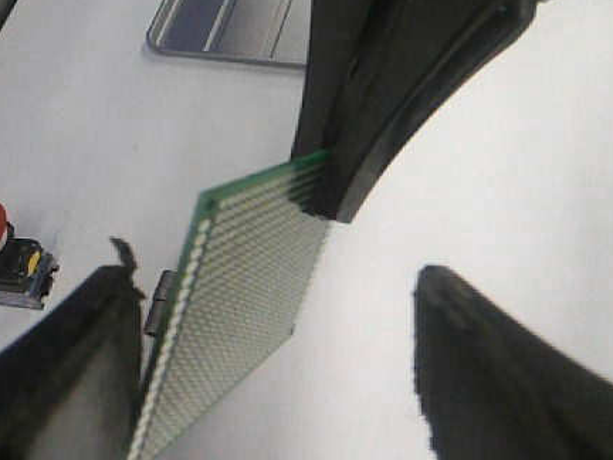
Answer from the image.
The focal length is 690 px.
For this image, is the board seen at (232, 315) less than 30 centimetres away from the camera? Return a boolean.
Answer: True
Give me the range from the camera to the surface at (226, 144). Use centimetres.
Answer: 46.7 centimetres
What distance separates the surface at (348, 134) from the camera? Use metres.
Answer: 0.155 metres
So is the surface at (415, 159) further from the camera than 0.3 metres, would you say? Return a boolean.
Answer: True
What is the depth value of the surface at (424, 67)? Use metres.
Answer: 0.147 metres
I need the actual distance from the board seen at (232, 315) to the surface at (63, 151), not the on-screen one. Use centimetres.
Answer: 37.2 centimetres
